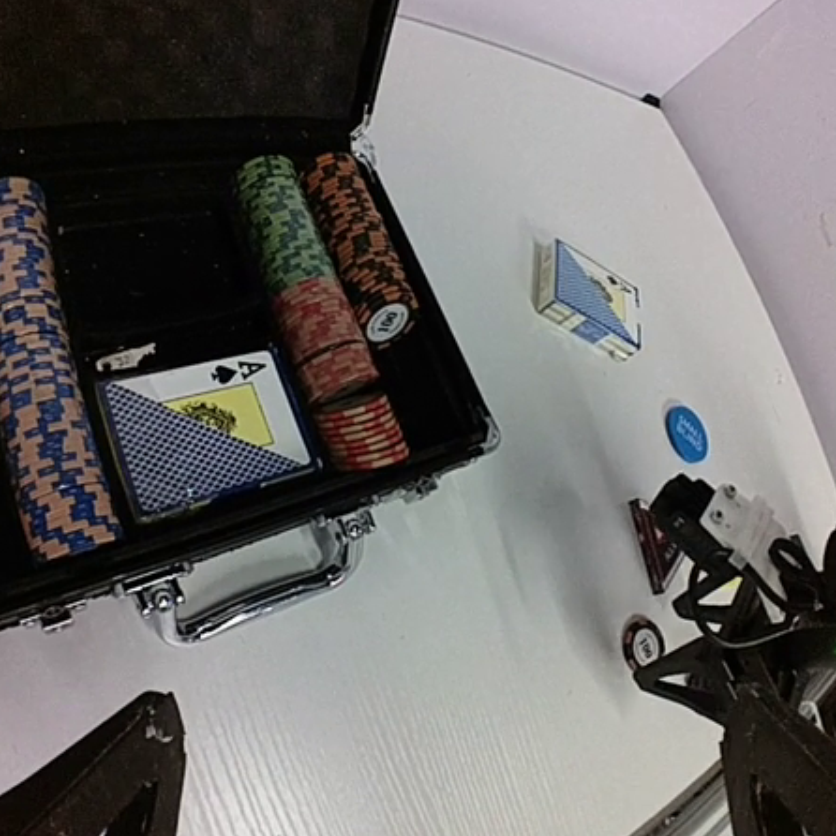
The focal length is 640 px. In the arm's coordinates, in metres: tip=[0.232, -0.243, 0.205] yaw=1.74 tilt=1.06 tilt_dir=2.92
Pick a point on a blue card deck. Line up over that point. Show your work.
Blue card deck: at (194, 439)
Spot straight below the gripper: (189, 712)
Error right in the picture ≈ -0.020 m
Error up in the picture ≈ 0.116 m
Picture right, in the arm's axes = (cos(yaw), sin(yaw)) = (cos(1.74), sin(1.74)) = (-0.168, 0.986)
Picture up, in the arm's axes = (-sin(yaw), cos(yaw)) = (-0.986, -0.168)
Move = error right · picture right + error up · picture up = -0.020 · (-0.168, 0.986) + 0.116 · (-0.986, -0.168) = (-0.111, -0.039) m
Goal = tip + move = (0.232, -0.243) + (-0.111, -0.039) = (0.121, -0.282) m
Length of the move = √((-0.111)² + (-0.039)²) = 0.118 m
Lined up before the move (within 0.02 m)? 0.118 ≥ 0.02, so no
